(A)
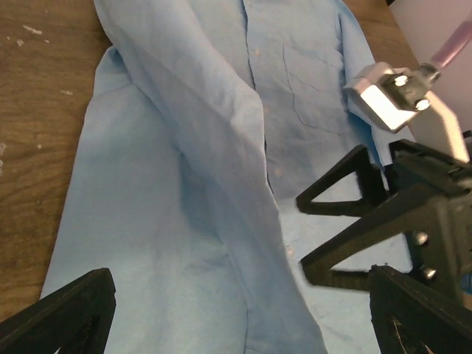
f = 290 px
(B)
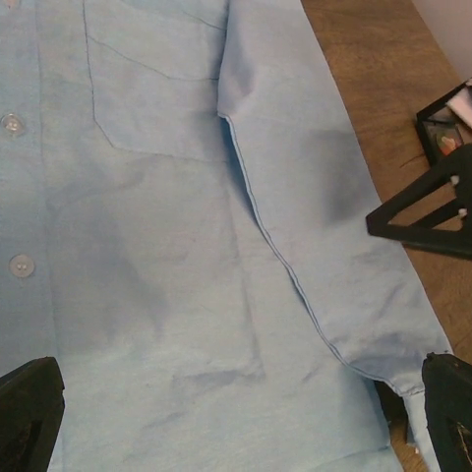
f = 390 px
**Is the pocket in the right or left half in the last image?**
Left.

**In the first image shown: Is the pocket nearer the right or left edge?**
Right.

